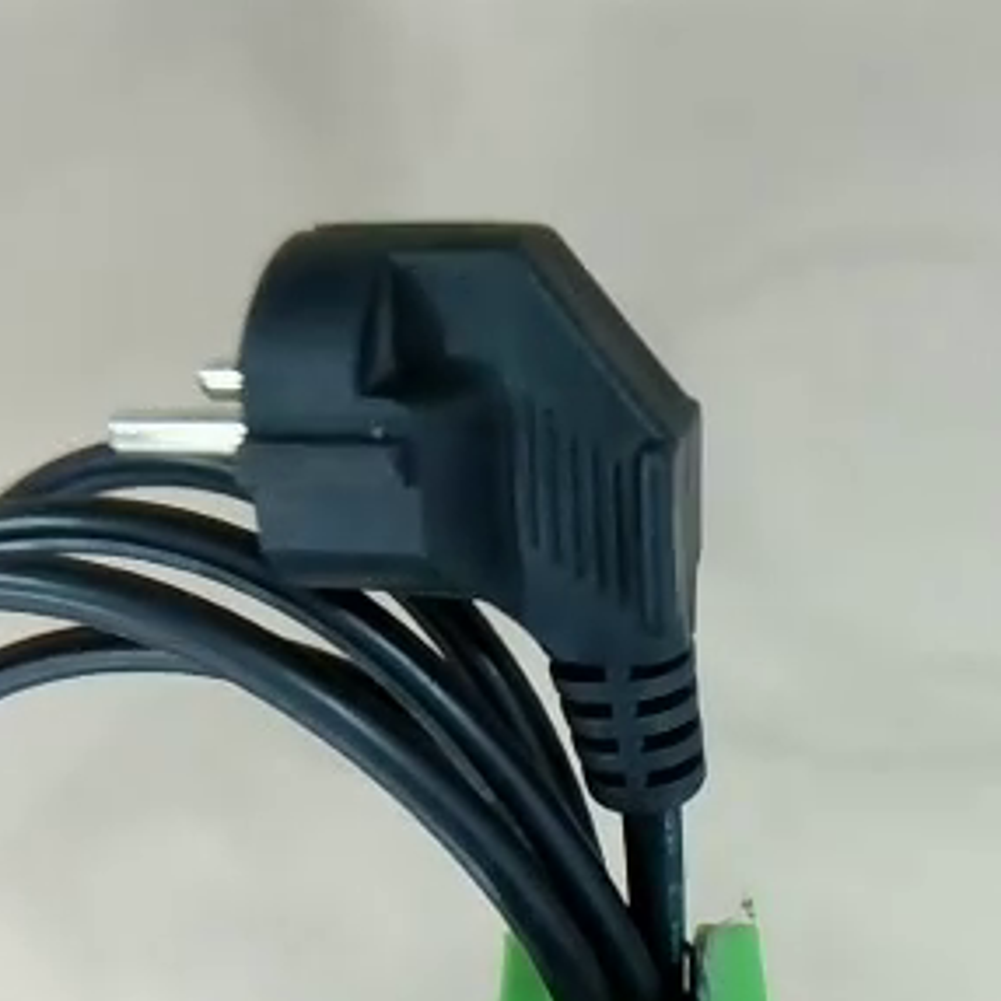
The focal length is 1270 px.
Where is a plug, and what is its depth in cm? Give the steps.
Pixel: (449, 425)
Edges: (261, 281), (693, 619)
Size in pixels = sqrt((693 - 261)^2 + (619 - 281)^2) = 549 px
True size ≈ 4.8 cm
Distance from the camera = focal length * true size / size in pixels = 1270 * 4.8 / 549 = 11.1 cm
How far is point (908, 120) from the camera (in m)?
0.234
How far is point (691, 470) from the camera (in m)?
0.112
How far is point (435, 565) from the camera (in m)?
0.107
